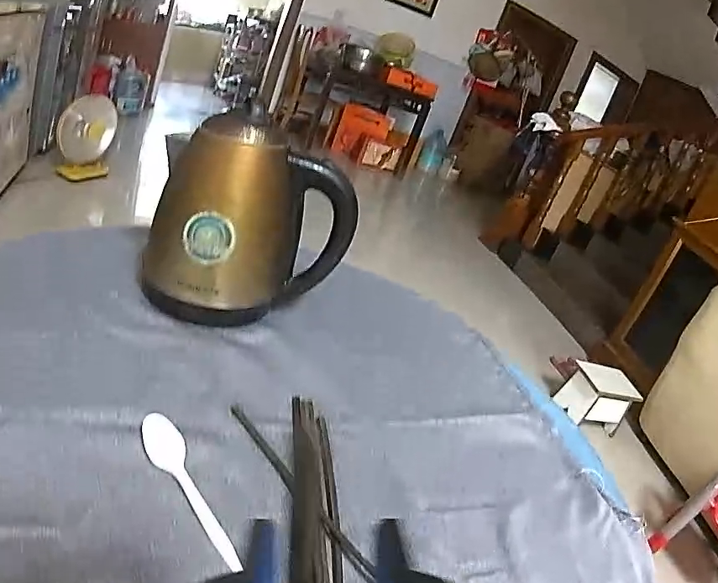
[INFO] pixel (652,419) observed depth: 182.2 centimeters.
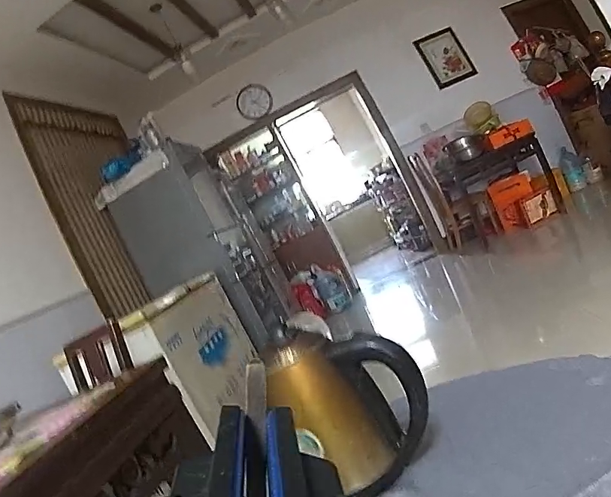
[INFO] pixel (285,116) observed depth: 458.8 centimeters.
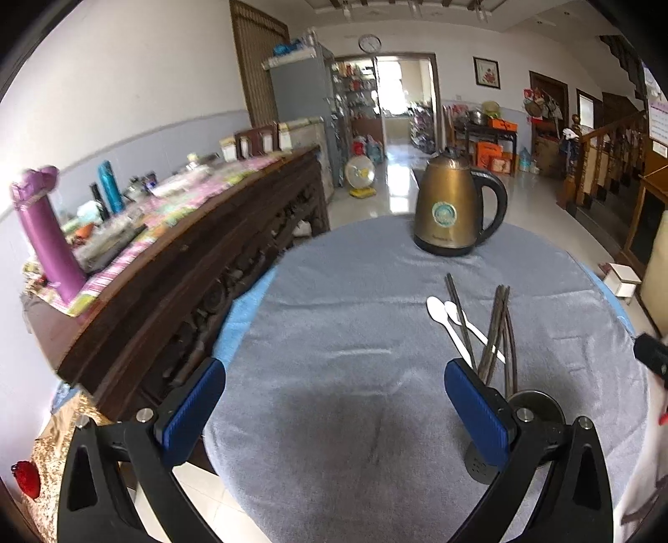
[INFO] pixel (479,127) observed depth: 274.2 centimeters.
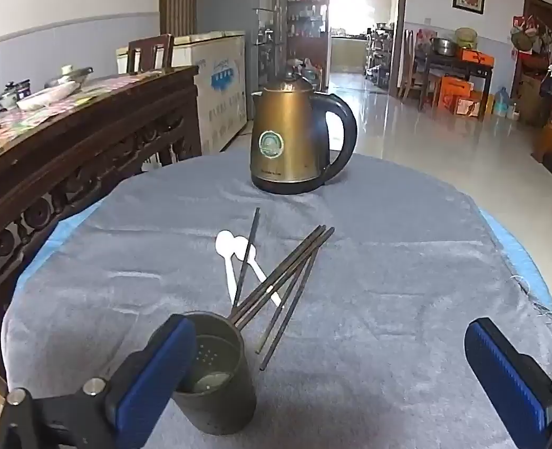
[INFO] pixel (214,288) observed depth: 42.0 centimeters.
